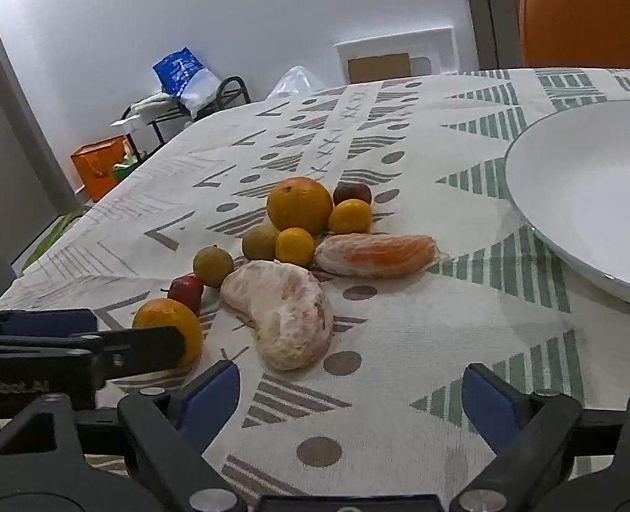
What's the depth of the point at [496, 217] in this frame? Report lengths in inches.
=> 10 inches
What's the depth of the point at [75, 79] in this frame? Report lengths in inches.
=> 88 inches
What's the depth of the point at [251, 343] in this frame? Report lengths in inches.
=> 10 inches
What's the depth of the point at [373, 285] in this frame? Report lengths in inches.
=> 10 inches
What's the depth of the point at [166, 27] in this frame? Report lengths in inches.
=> 73 inches
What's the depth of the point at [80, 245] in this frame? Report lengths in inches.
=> 16 inches
